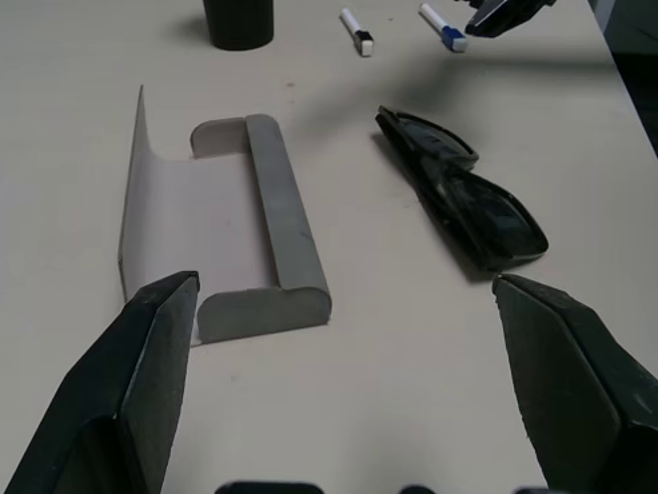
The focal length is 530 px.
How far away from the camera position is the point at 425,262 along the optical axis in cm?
25.7

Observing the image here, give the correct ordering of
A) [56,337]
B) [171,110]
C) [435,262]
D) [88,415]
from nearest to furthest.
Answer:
[88,415]
[56,337]
[435,262]
[171,110]

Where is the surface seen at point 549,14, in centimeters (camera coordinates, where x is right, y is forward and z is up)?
(21.2, 50.5, 22.4)

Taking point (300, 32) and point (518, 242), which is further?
point (300, 32)

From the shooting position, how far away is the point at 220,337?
0.731 feet

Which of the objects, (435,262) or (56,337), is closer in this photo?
(56,337)

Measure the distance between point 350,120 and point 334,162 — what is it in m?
0.053

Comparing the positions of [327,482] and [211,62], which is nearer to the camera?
[327,482]

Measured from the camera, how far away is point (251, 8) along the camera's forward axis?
44.1 cm

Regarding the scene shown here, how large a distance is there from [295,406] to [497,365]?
82mm

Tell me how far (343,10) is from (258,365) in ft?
1.361

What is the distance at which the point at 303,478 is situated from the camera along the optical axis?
0.587 feet

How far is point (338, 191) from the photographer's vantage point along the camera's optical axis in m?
0.302

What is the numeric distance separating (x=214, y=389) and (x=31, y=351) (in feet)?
0.281

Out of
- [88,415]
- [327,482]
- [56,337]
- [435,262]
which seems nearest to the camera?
[88,415]

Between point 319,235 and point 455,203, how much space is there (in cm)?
7.1

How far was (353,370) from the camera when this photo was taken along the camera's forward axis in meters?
0.212

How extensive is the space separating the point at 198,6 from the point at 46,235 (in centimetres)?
38.7

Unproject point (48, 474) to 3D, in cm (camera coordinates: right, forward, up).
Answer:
(-3.5, 6.4, -2.9)

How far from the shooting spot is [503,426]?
0.194 m

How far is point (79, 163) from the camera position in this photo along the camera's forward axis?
33.1cm

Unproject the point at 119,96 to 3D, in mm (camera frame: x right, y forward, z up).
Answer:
(-166, 401, 119)

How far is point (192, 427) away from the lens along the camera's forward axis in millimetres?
194
